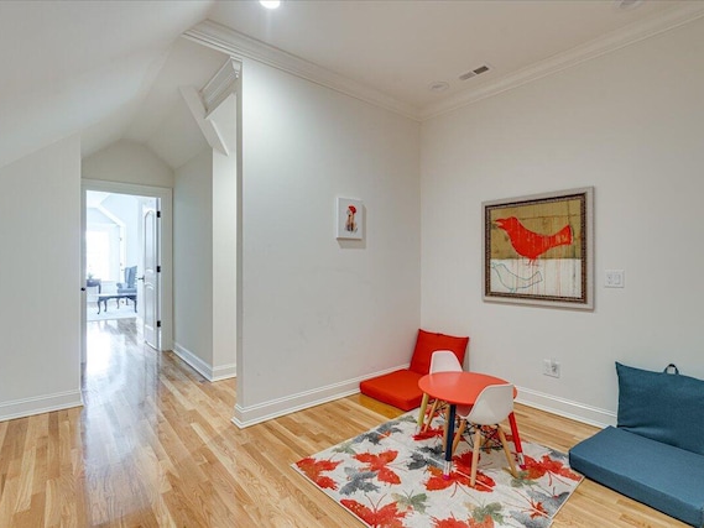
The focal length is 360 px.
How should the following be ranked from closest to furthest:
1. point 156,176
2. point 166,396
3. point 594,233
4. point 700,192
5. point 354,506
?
point 354,506
point 700,192
point 594,233
point 166,396
point 156,176

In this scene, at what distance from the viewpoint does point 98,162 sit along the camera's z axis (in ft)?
15.0

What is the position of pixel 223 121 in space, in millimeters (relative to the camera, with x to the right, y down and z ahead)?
(-1282, -1421, 3616)

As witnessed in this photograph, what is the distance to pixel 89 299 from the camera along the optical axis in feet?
35.3

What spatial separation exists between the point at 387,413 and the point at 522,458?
1.10 m

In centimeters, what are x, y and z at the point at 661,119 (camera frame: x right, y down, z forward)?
(215, -100, 246)

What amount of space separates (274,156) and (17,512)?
2.64 meters

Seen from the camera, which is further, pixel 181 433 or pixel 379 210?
pixel 379 210

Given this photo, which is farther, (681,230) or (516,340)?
(516,340)

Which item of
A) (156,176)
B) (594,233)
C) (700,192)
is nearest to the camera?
(700,192)

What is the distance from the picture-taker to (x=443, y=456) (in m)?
2.30

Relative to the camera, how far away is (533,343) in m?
3.13

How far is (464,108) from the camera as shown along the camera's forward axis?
3.64m

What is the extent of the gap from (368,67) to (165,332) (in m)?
4.34

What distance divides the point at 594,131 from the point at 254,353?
3.18m

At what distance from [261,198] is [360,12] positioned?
148cm

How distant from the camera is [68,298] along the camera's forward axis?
129 inches

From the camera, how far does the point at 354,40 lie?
9.03 feet

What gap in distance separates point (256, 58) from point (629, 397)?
3.70 meters

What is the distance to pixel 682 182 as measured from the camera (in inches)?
93.5

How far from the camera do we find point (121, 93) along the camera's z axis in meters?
2.98

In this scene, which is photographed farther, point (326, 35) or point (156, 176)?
point (156, 176)

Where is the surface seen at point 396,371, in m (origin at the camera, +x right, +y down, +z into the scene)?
(0.48, 1.15, 3.83)
